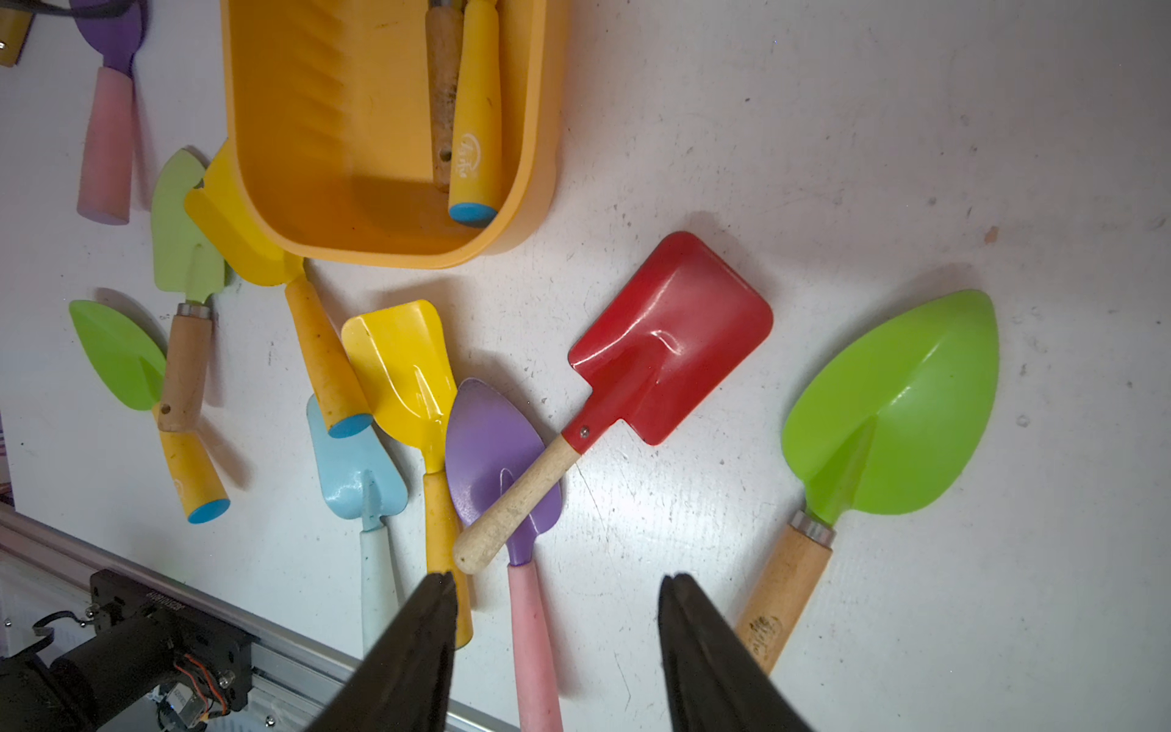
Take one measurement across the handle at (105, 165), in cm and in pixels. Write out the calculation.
Real size ~ 10.5 cm
Opposite edges: (102, 222), (111, 69)
Size in pixels = sqrt((111 - 102)**2 + (222 - 69)**2) = 153 px
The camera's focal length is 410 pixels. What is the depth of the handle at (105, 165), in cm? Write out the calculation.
Depth = focal length * real size / size in pixels = 410 * 10.5 / 153 = 28.1 cm
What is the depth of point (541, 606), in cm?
25.6
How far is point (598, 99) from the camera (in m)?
0.215
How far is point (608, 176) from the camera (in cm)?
21.9
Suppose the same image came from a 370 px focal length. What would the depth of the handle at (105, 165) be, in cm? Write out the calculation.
Depth = focal length * real size / size in pixels = 370 * 10.5 / 153 = 25.4 cm
